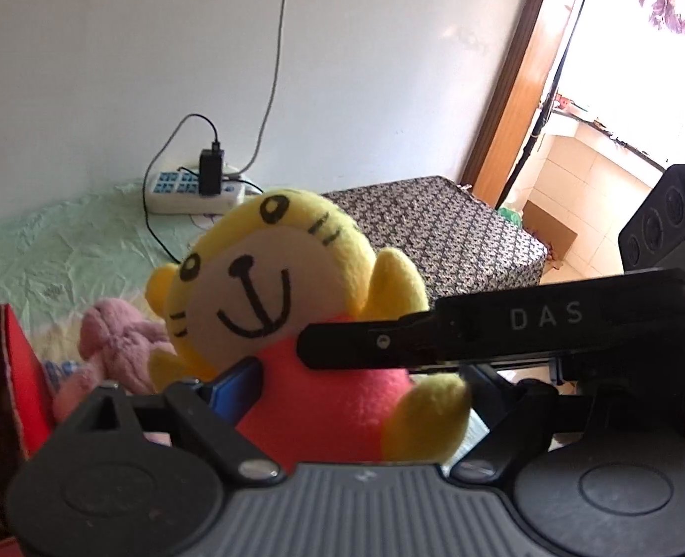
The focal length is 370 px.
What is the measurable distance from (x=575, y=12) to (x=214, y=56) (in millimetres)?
1402

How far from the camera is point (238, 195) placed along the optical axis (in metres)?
0.576

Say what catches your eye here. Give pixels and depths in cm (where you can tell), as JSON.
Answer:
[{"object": "patterned mattress", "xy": [437, 229], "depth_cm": 95.0}, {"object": "open red box", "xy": [4, 378]}, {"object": "white power strip", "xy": [193, 189], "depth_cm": 56.1}, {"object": "yellow tiger plush", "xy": [267, 288], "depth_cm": 14.7}, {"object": "pink plush", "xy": [113, 338], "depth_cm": 26.4}]

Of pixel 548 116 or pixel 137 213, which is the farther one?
pixel 548 116

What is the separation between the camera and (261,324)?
147 millimetres

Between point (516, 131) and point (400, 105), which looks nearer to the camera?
point (400, 105)

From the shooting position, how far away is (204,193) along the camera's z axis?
54.9cm

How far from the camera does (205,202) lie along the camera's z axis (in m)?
0.559

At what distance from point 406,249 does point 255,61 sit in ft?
1.730

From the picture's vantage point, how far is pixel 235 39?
1.828 ft

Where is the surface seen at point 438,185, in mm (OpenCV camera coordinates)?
(316, -309, 1176)

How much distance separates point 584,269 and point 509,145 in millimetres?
1455

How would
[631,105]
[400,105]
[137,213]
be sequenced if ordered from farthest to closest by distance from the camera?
[631,105], [400,105], [137,213]

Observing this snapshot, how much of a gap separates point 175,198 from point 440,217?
28.21 inches

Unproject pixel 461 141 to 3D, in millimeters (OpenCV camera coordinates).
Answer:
(419, -489, 1207)

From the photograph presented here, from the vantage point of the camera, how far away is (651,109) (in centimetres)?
140.9

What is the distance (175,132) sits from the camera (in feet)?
1.997

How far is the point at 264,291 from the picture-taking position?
0.483 ft
